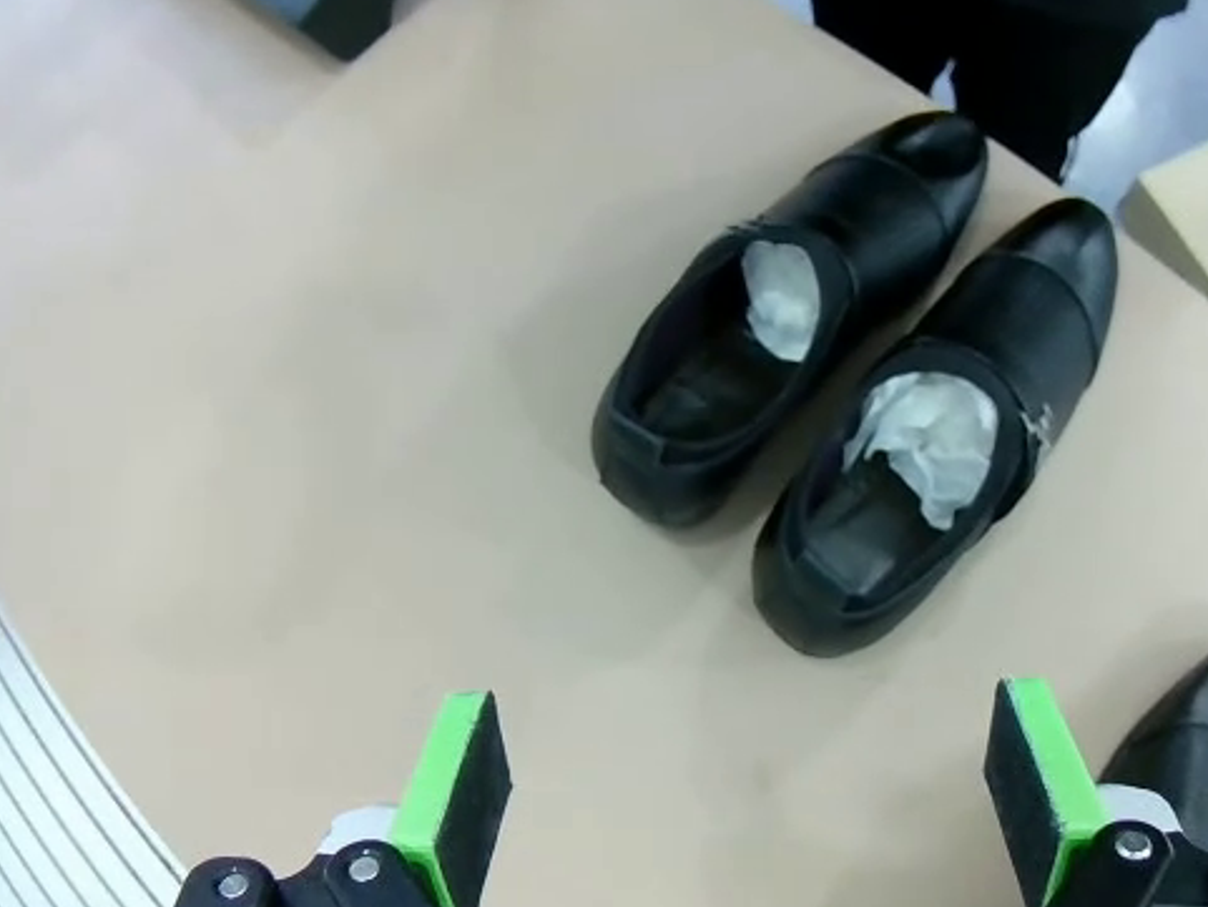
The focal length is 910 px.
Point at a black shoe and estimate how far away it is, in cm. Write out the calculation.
Pixel: (696, 395)
Edge pixels: (721, 239), (842, 356)
Apparent size = sqrt((842 - 721)**2 + (356 - 239)**2) = 168 px
Real size ~ 7.3 cm
Distance = focal length * real size / apparent size = 910 * 7.3 / 168 = 39.5 cm
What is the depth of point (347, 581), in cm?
42.6
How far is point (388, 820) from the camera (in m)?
0.104
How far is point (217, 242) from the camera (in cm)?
48.3
